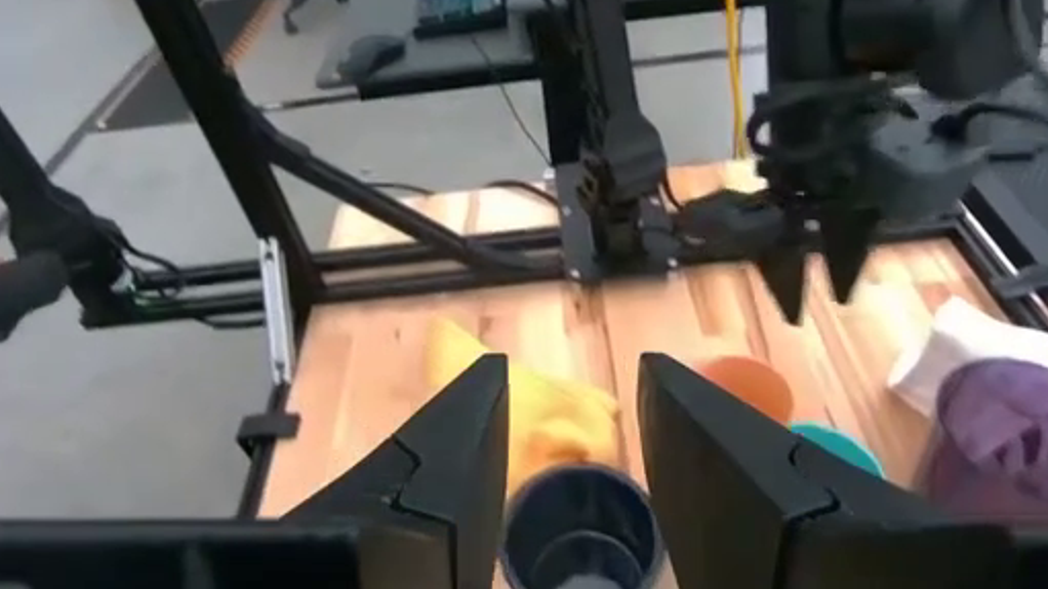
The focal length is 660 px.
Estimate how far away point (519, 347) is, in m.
0.695
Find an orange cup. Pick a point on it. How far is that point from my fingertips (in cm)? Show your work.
Where the fingertips would meet: pixel (584, 378), depth ≈ 10.9 cm
Orange cup: pixel (741, 374), depth ≈ 50.1 cm
Ahead = object depth − fingertip depth = 50.1 − 10.9 = 39.2 cm
Right of the fingertips ≈ 15.7 cm
Down from the fingertips ≈ 6.4 cm
Distance = √(ahead² + right² + down²) = √(39.2² + 15.7² + 6.4²) = 42.7 cm
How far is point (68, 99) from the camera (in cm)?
323.7
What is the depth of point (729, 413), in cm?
8.2
